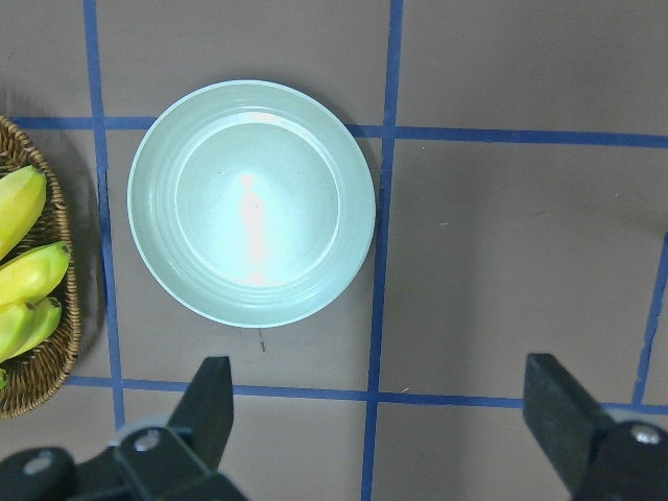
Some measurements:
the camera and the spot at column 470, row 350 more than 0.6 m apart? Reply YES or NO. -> NO
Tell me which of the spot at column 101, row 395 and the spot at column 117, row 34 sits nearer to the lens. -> spot at column 117, row 34
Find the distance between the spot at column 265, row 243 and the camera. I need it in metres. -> 0.412
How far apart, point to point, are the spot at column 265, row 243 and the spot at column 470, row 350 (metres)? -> 0.203
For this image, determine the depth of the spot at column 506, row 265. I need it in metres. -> 0.416
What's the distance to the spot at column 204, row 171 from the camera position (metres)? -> 0.400
